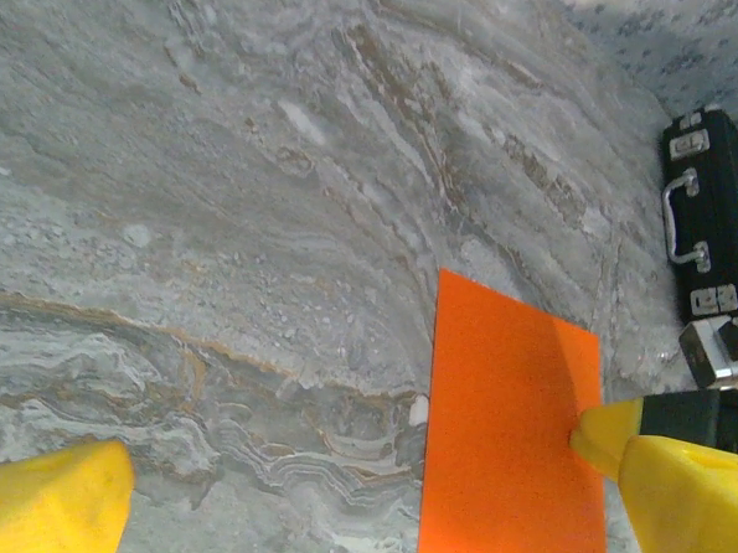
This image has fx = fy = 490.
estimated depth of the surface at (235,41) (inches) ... 10
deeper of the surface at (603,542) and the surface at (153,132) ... surface at (603,542)
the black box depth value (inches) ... 21
